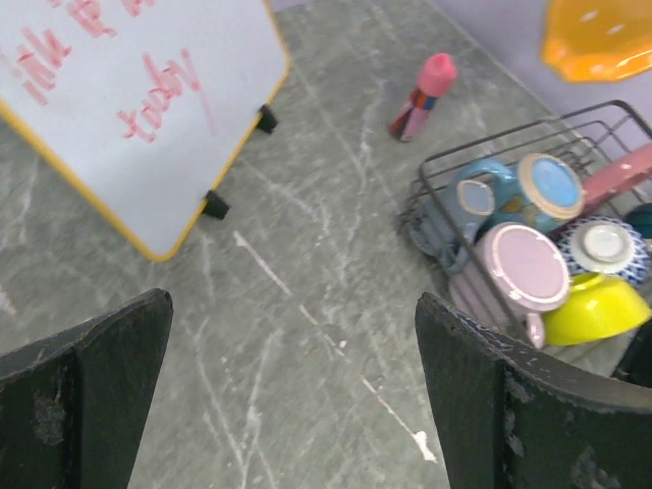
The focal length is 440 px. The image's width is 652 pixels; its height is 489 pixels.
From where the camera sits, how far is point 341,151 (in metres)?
0.605

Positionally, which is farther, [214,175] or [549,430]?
[214,175]

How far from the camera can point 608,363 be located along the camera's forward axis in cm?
57.2

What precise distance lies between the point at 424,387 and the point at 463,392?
40.8cm

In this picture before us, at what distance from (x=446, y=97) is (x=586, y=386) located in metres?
0.714

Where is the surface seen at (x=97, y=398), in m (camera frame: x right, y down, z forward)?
(-0.051, 0.035, 0.096)

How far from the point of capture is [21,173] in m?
0.462

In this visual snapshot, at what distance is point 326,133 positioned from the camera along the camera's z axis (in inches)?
24.04

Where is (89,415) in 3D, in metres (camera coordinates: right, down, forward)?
(-0.051, 0.037, 0.092)

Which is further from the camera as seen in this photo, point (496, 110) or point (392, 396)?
point (496, 110)

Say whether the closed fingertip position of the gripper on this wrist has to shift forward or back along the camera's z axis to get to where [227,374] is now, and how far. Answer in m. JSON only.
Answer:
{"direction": "forward", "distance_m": 0.283}

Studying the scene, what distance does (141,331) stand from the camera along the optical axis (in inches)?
4.76

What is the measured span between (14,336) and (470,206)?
0.464 m

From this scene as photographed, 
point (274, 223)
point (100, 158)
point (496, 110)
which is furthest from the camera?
point (496, 110)

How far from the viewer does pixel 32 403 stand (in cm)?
7.3

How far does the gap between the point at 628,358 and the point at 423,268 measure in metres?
0.297

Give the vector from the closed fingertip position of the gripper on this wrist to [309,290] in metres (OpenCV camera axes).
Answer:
(-0.007, 0.034, 0.349)

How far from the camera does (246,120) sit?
53.3 centimetres

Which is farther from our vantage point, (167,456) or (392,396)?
(392,396)

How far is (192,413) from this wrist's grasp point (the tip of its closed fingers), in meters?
0.315

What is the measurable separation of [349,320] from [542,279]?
0.673 ft

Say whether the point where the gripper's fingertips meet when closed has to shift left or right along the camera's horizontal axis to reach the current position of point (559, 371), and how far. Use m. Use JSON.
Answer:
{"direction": "right", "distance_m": 0.055}

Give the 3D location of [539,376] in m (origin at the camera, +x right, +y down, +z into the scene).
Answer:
(0.038, 0.023, 0.079)

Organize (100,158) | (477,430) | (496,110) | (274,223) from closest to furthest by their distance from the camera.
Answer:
(477,430) → (100,158) → (274,223) → (496,110)

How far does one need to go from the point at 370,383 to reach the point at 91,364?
408 millimetres

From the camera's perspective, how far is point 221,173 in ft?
1.649

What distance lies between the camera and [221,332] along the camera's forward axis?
449 mm
